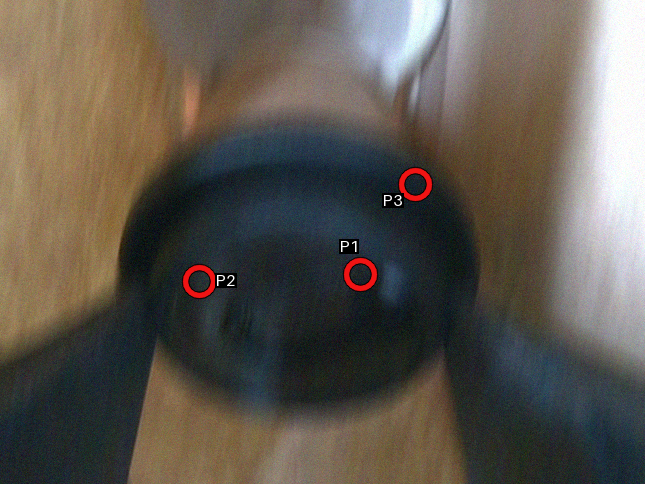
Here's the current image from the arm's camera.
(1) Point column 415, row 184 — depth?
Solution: approximately 132 millimetres
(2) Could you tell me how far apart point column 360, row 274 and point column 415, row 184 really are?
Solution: approximately 24 millimetres
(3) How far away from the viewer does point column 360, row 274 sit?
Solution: approximately 125 millimetres
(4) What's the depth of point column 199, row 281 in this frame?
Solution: approximately 125 millimetres
